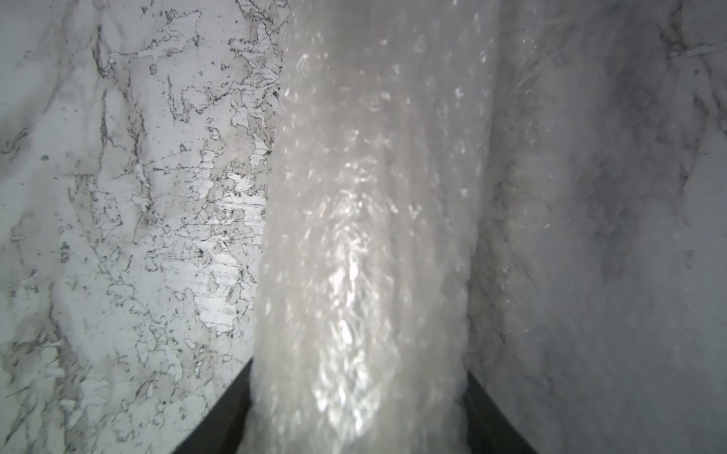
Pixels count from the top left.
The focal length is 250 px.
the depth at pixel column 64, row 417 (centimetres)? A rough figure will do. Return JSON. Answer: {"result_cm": 14}
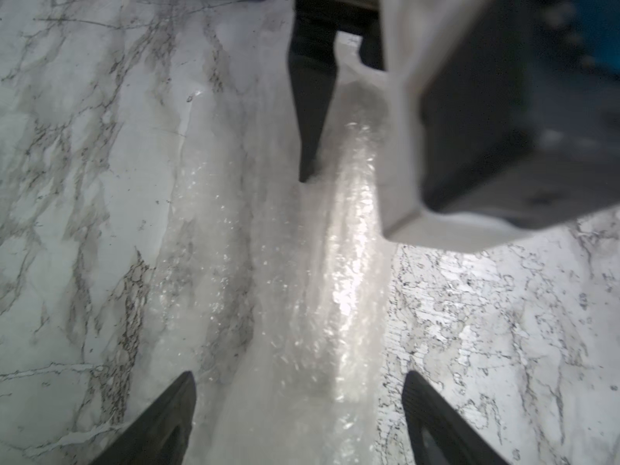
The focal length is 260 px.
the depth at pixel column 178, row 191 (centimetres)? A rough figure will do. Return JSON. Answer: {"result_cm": 22}
